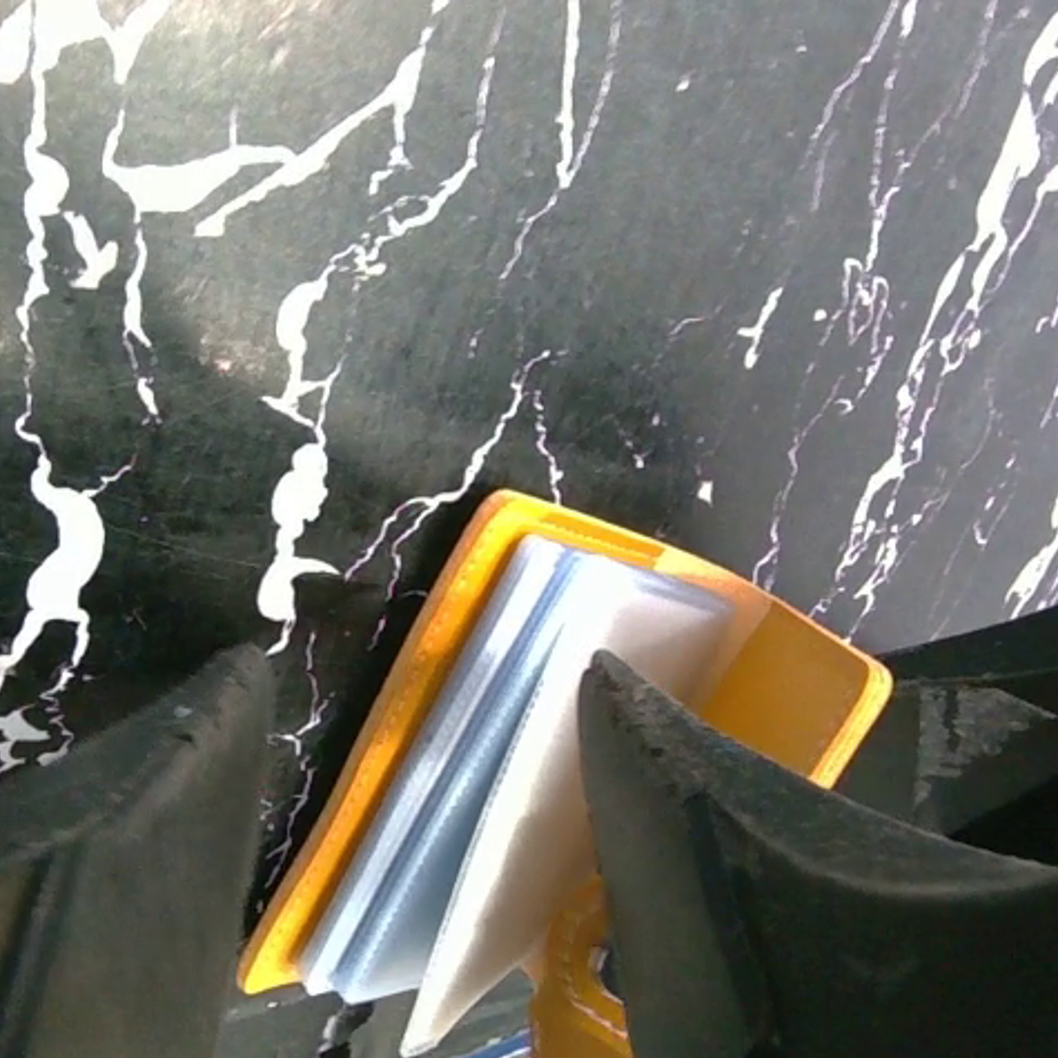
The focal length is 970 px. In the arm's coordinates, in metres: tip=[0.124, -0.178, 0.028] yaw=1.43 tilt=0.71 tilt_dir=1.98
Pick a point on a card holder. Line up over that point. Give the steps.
Card holder: pixel (486, 647)
Spot straight below the gripper: (365, 614)
Gap right in the picture ≈ 0.016 m
Gap up in the picture ≈ -0.006 m
Picture right, in the arm's axes = (cos(yaw), sin(yaw)) = (cos(1.43), sin(1.43)) = (0.140, 0.990)
Picture up, in the arm's axes = (-sin(yaw), cos(yaw)) = (-0.990, 0.140)
Move = gap right × picture right + gap up × picture up = 0.016 × (0.140, 0.990) + (-0.006) × (-0.990, 0.140) = (0.008, 0.015) m
Goal = tip + move = (0.124, -0.178) + (0.008, 0.015) = (0.132, -0.163) m
Length of the move = √(0.008² + 0.015²) = 0.017 m
Lined up to begin with (within 0.02 m)? 0.017 < 0.02, so yes
